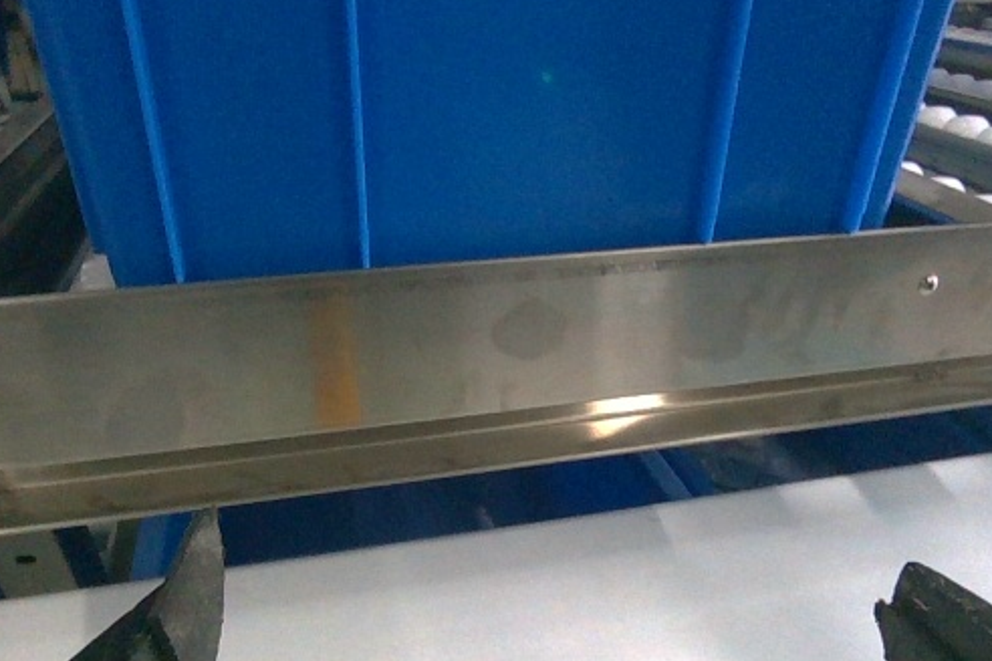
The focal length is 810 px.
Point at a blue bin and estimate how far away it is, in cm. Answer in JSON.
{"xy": [291, 97], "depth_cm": 26.6}
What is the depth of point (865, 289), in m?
0.348
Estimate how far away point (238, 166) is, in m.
0.275
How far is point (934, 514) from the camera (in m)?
0.458
